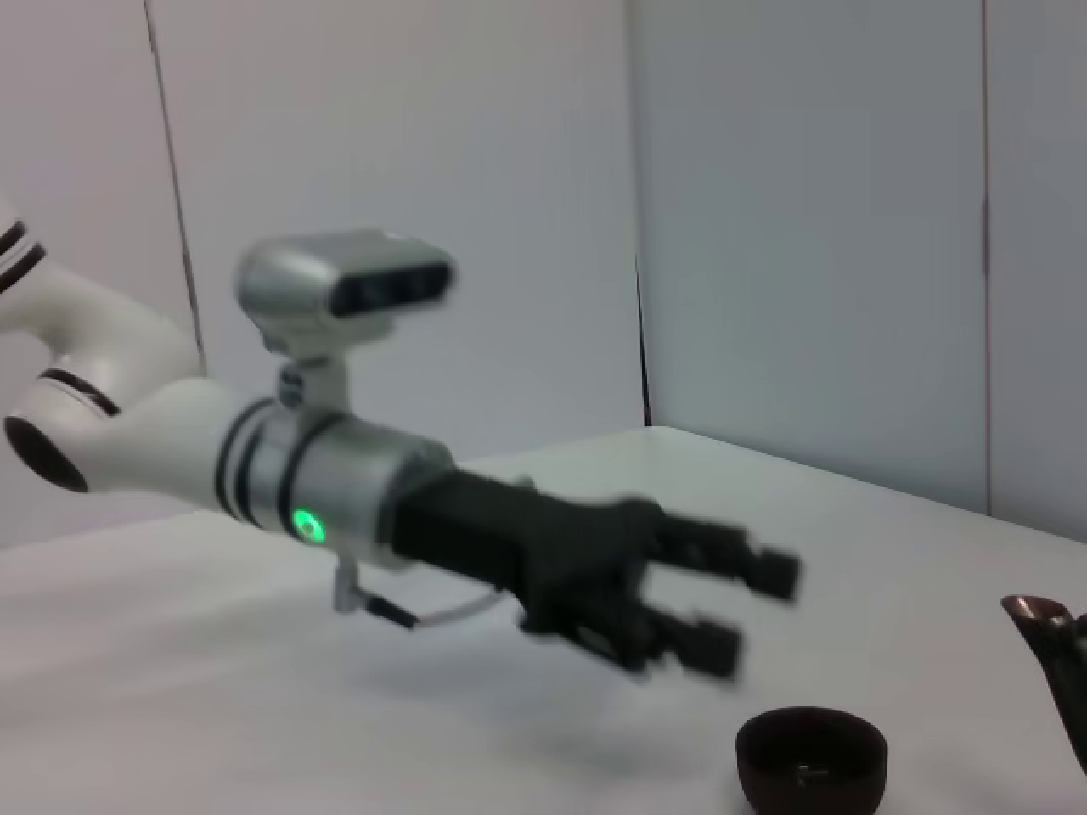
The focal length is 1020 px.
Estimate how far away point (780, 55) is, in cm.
76.4
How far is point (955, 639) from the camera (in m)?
0.494
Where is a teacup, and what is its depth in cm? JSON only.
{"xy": [812, 759], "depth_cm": 37.0}
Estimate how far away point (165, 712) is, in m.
0.479
